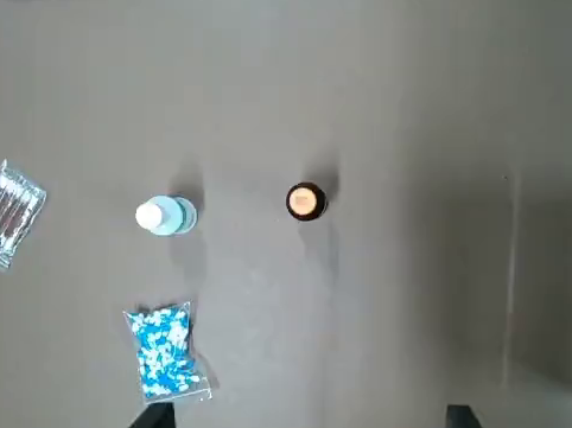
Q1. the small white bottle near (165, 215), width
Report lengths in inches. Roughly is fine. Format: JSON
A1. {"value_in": 2}

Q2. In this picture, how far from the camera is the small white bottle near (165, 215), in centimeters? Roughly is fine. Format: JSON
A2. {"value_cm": 52}

